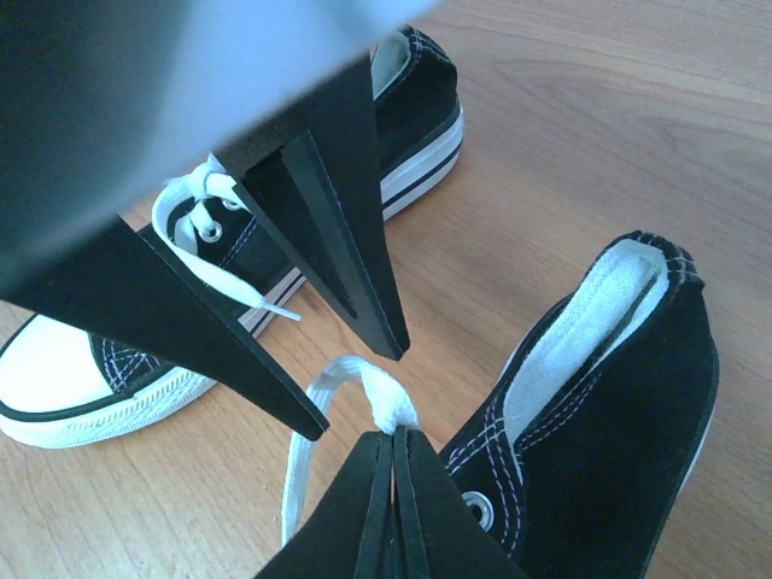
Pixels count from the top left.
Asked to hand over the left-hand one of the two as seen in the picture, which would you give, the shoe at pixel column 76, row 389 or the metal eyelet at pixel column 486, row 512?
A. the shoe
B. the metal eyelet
A.
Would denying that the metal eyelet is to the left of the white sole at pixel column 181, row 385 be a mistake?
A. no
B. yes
A.
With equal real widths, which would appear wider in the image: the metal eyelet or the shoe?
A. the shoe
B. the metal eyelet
B.
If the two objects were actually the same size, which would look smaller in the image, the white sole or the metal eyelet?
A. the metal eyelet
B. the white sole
B.
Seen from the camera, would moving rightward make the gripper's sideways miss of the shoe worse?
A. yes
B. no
A.
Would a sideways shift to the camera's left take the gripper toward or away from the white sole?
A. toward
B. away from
A.
